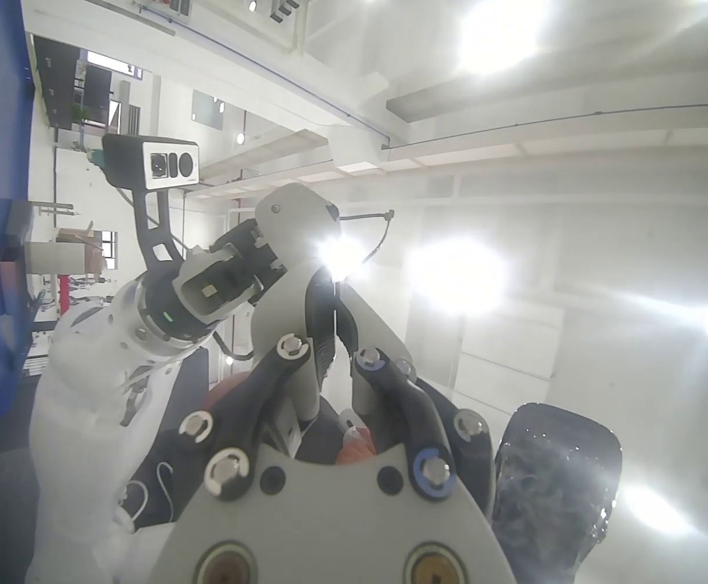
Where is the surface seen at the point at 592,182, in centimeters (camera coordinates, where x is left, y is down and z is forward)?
(-335.2, -152.6, 386.8)

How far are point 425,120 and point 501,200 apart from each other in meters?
2.08

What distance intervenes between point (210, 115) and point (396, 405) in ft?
26.49

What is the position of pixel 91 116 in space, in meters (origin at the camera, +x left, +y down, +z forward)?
(5.412, -3.635, 4.986)

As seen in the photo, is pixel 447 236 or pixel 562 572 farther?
pixel 447 236

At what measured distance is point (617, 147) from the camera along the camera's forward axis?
11.596 ft

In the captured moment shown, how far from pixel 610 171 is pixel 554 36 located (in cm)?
187.0

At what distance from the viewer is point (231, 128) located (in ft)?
20.80

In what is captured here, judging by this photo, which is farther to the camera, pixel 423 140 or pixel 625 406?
pixel 423 140

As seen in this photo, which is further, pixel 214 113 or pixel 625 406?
pixel 214 113

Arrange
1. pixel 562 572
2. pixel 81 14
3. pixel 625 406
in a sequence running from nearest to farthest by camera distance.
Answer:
pixel 562 572 < pixel 81 14 < pixel 625 406

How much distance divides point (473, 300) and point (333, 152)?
148.53 inches

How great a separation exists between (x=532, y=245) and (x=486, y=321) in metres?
1.50

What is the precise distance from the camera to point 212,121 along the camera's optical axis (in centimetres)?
622.0

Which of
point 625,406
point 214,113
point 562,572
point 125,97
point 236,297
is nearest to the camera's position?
point 236,297

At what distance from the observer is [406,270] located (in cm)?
586.7

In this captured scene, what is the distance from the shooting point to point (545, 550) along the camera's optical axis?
1.049 ft

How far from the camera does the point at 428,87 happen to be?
439.8cm

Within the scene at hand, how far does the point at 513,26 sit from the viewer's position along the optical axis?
316.1 centimetres

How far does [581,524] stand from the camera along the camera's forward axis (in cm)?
32.5

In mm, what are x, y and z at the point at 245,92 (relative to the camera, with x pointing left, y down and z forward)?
(1593, -2942, 3857)

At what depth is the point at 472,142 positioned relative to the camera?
4325mm

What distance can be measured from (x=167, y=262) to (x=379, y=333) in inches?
7.53
